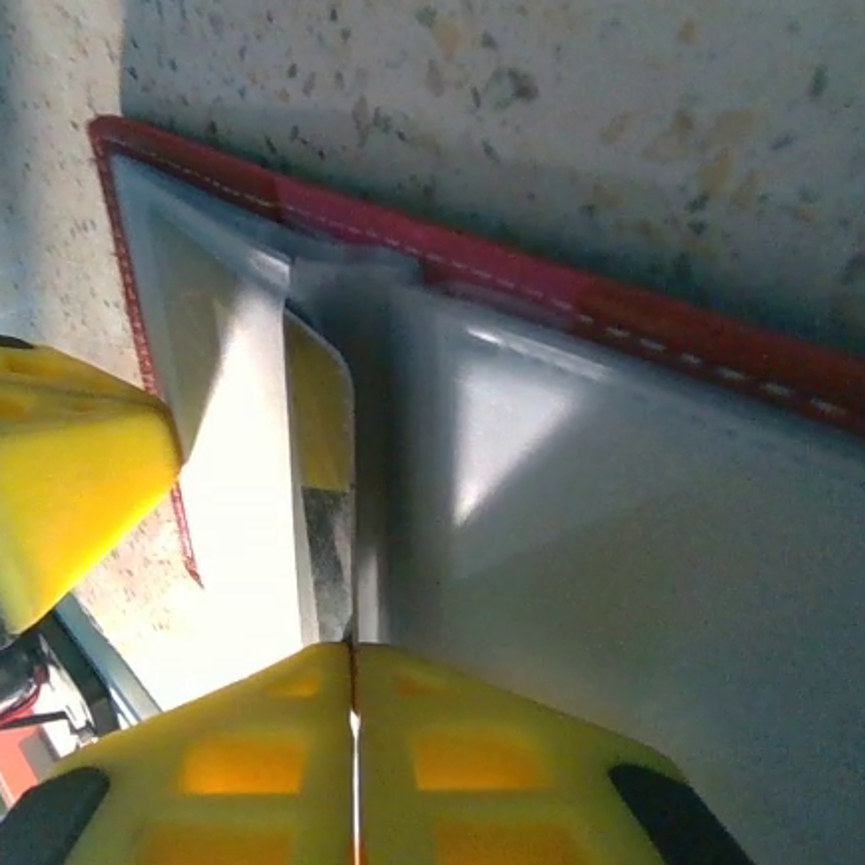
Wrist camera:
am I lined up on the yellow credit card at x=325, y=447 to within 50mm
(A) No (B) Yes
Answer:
(B)
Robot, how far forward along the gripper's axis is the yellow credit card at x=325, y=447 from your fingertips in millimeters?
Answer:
17mm
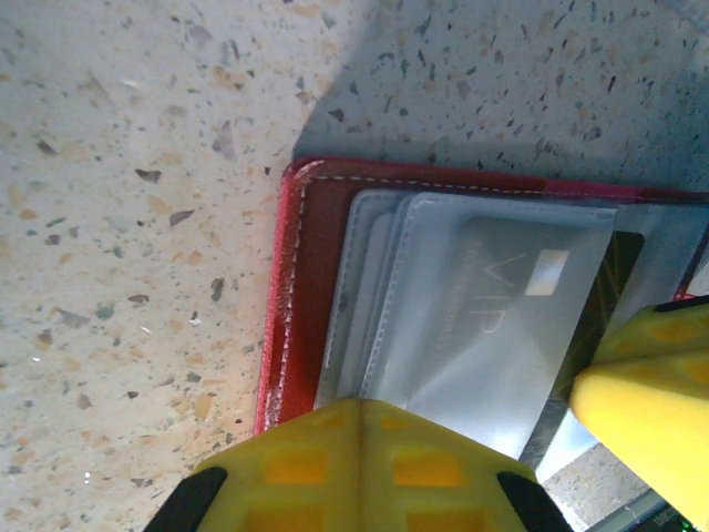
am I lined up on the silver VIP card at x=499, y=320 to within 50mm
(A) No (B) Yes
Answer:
(B)
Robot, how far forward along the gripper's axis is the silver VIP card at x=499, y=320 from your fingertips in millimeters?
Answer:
11mm
